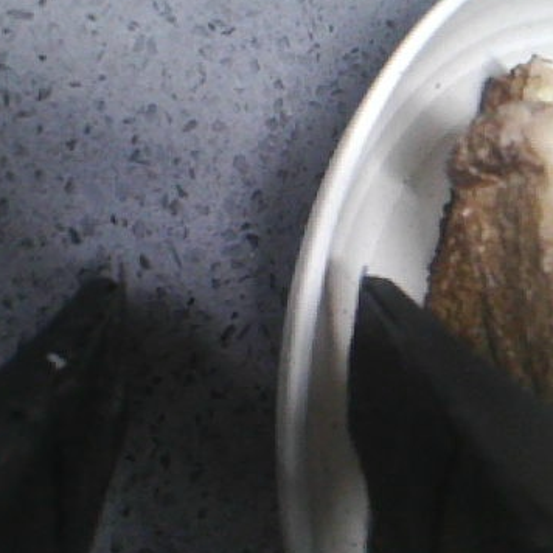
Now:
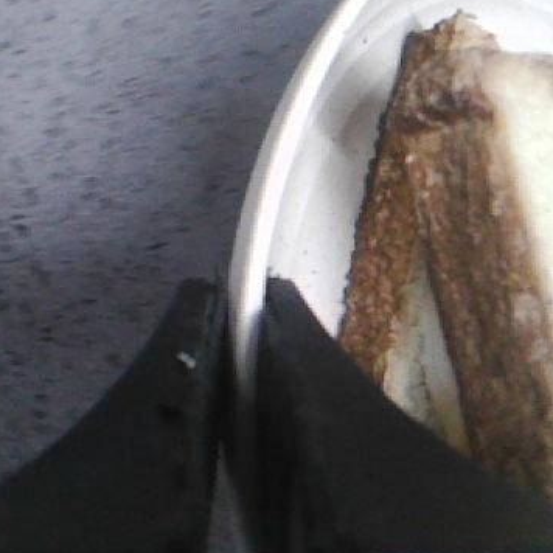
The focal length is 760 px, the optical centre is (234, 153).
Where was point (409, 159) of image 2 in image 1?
moved
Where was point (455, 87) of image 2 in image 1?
moved
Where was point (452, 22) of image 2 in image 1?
moved
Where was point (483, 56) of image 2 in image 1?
moved
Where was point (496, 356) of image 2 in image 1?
moved
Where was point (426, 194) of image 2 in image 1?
moved
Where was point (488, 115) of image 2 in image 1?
moved
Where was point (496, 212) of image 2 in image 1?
moved
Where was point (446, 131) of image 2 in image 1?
moved
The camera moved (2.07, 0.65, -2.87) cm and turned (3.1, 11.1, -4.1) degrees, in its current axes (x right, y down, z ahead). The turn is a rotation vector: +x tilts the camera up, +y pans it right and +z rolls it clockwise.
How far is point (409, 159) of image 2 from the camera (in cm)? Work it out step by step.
Same point in image 1: it moved, so can't triangulate
Depth ≈ 15.3 cm
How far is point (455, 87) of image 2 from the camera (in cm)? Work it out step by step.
Same point in image 1: it moved, so can't triangulate
Depth ≈ 14.1 cm
